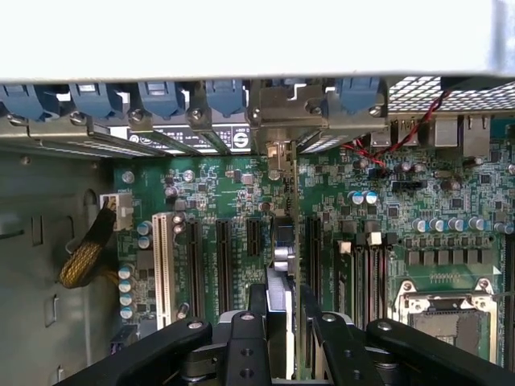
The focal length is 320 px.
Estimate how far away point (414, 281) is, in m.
0.224
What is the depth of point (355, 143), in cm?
20.4
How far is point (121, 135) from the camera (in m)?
0.126
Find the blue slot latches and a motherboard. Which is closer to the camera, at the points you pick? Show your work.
Blue slot latches: at (225, 96), depth ≈ 9.6 cm
Motherboard: at (418, 201), depth ≈ 22.1 cm
Comparison: 9.6 < 22.1
Closer: blue slot latches
